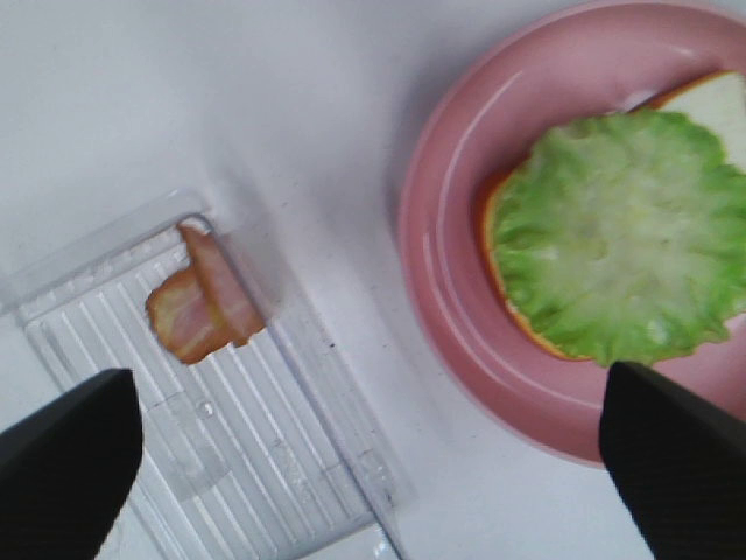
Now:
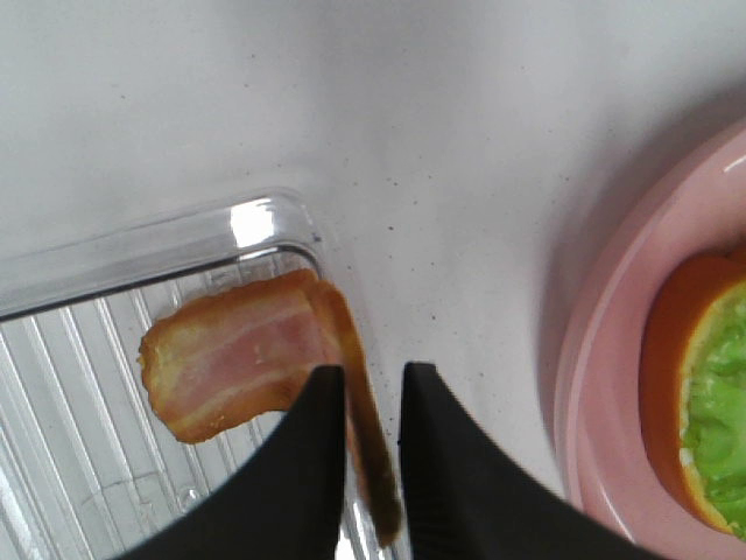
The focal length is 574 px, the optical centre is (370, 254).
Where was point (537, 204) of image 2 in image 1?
[379, 164]
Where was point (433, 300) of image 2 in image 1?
[327, 243]
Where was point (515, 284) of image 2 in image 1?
[380, 221]
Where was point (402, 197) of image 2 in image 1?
[289, 180]
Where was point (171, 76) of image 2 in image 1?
[132, 140]
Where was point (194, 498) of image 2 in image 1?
[208, 409]
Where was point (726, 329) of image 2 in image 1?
[502, 213]
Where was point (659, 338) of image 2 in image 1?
[475, 233]
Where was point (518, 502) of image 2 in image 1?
on the gripper
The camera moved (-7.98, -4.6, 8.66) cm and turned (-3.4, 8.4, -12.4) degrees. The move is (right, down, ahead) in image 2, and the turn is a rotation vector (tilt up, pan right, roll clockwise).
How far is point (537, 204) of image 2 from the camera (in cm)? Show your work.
Match in image 1: (379, 164)
Lens distortion: small
Without the rotation = (379, 164) rotated by (3.4, -8.4, 12.4) degrees = (318, 123)
Shift in x = 318 - 537 = -219 px
Pixels from centre = 318 - 370 = -52 px
Depth = (focal length · move right - pixels from centre · move ahead) / shift = (574 · (-7.98) - (-52) · 8.66) / (-219) = (-4580.52 - (-450.32)) / (-219) = -4130.2 / (-219) = 18.9 cm
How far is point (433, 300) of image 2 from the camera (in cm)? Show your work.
Match in image 1: (327, 243)
Lens distortion: small
Without the rotation = (327, 243) rotated by (3.4, -8.4, 12.4) degrees = (248, 190)
Shift in x = 248 - 433 = -185 px
Pixels from centre = 248 - 370 = -122 px
Depth = (focal length · move right - pixels from centre · move ahead) / shift = (574 · (-7.98) - (-122) · 8.66) / (-185) = (-4580.52 - (-1056.52)) / (-185) = -3524 / (-185) = 19.0 cm
